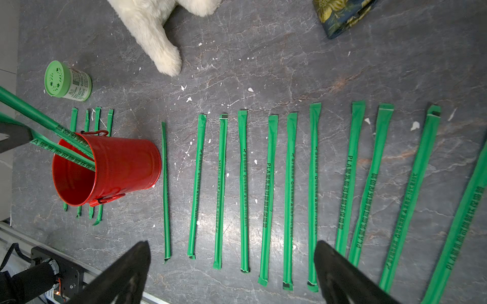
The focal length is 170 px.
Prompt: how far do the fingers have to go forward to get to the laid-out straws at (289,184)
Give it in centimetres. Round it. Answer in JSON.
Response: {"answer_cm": 14}

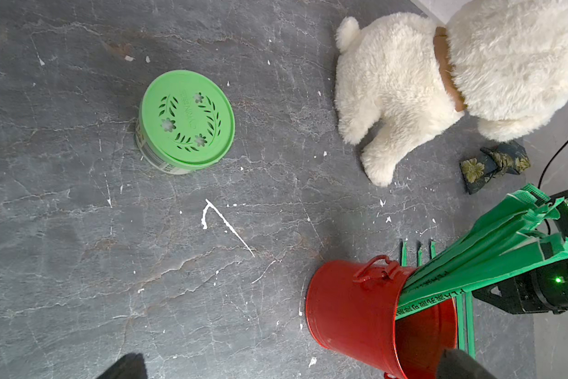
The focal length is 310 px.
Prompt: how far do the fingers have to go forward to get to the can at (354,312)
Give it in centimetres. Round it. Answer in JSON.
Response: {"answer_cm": 14}

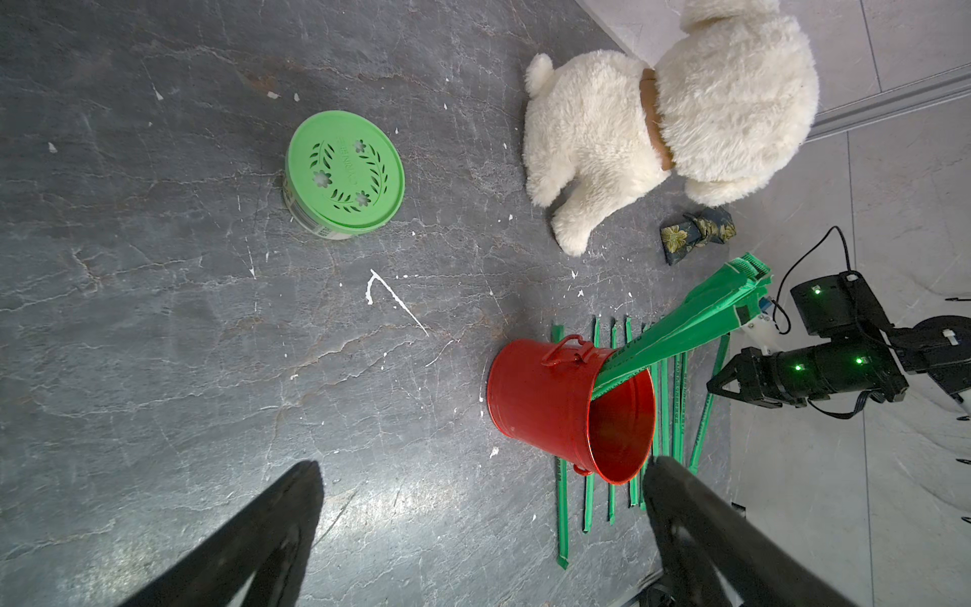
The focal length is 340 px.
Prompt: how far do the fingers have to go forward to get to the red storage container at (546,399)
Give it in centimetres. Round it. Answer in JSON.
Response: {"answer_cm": 13}

